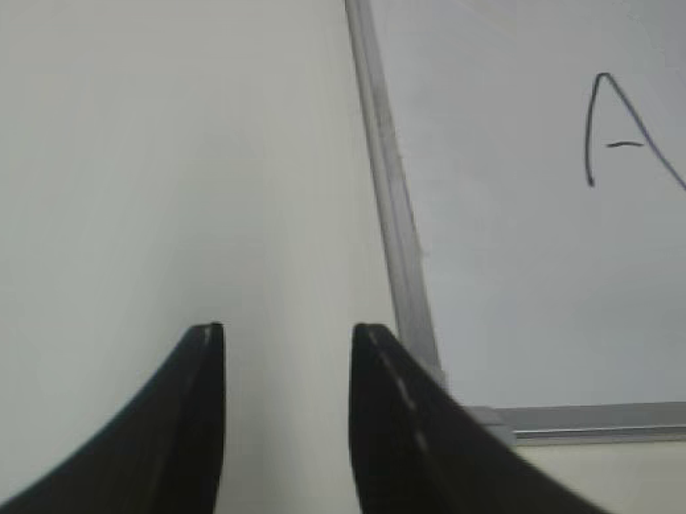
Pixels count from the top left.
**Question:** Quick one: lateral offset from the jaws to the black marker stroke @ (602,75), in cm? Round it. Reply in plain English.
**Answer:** The left-right offset of the black marker stroke @ (602,75) with respect to the end effector is 24 cm right.

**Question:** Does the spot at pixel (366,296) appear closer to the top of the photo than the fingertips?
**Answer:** Yes.

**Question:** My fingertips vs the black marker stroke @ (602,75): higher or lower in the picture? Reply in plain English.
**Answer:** The fingertips are lower in the picture.

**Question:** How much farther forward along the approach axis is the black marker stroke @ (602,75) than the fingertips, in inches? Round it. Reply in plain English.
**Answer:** Along the gripper's pointing direction, the black marker stroke @ (602,75) lies ahead of the fingertips by 15 in.

